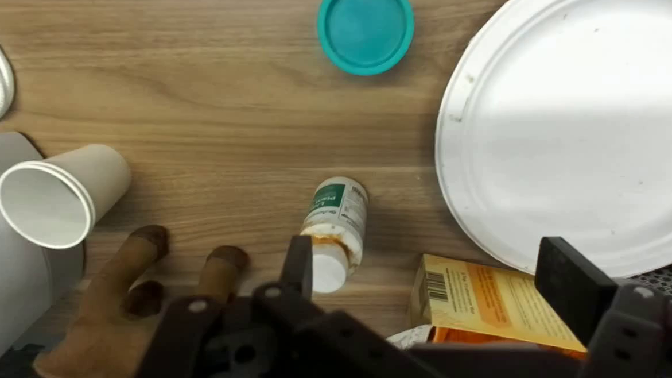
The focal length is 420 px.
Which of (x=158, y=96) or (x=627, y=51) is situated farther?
(x=158, y=96)

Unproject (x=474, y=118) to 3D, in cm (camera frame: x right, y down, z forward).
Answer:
(9.3, -4.7, 27.9)

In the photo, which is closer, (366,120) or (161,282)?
(366,120)

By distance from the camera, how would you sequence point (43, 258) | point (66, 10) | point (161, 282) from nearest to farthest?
point (66, 10) → point (43, 258) → point (161, 282)

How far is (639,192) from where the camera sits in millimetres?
290

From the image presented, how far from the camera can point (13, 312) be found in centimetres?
29.7

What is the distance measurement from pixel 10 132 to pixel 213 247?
0.571 ft

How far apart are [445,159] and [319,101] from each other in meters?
0.095

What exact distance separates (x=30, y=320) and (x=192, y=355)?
1.018 ft

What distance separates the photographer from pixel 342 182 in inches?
11.90

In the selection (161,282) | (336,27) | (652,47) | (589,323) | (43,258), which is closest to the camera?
(589,323)

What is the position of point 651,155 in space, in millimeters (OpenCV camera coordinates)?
(213, -23, 279)

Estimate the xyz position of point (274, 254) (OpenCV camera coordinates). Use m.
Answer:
(-0.051, 0.054, 0.351)

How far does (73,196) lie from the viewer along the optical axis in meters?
0.302

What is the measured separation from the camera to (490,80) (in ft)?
0.877

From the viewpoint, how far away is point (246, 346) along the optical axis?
0.112 meters

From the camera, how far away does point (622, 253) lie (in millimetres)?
298

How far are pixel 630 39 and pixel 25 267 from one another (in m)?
0.427

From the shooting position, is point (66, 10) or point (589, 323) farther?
point (66, 10)

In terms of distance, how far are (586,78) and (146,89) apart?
298 millimetres

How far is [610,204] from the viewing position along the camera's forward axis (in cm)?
29.6

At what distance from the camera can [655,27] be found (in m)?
0.248

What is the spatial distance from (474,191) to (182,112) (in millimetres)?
217
